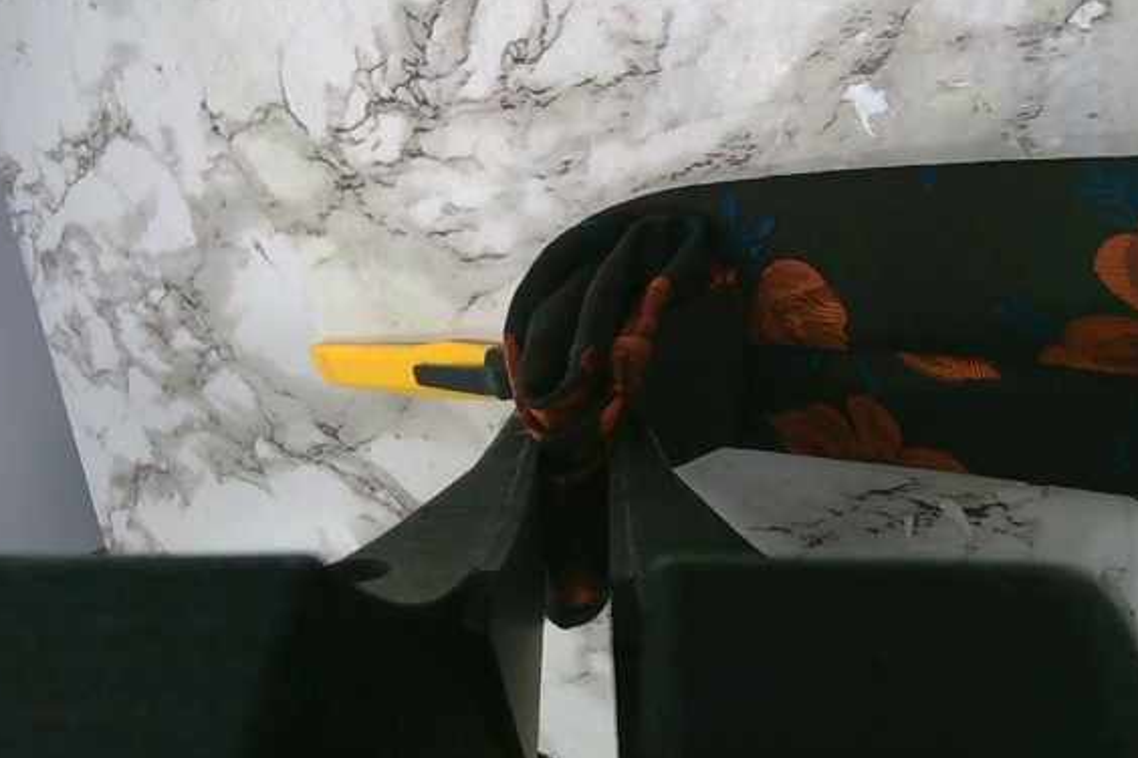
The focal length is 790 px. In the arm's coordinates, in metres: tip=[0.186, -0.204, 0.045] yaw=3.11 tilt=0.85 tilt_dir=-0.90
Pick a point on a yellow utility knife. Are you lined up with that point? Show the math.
Yellow utility knife: pixel (454, 367)
Going straight down, the gripper lands at: (682, 373)
Gap right in the picture ≈ -0.063 m
Gap up in the picture ≈ -0.008 m
Picture right, in the arm's axes = (cos(yaw), sin(yaw)) = (cos(3.11), sin(3.11)) = (-1.000, 0.032)
Picture up, in the arm's axes = (-sin(yaw), cos(yaw)) = (-0.032, -1.000)
Move = gap right * picture right + gap up * picture up = -0.063 * (-1.000, 0.032) + (-0.008) * (-0.032, -1.000) = (0.063, 0.006) m
Goal = tip + move = (0.186, -0.204) + (0.063, 0.006) = (0.249, -0.198) m
Distance to move = sqrt(0.063^2 + 0.006^2) = 0.063 m
Lined up (within 0.02 m)? 0.063 >= 0.02, so no
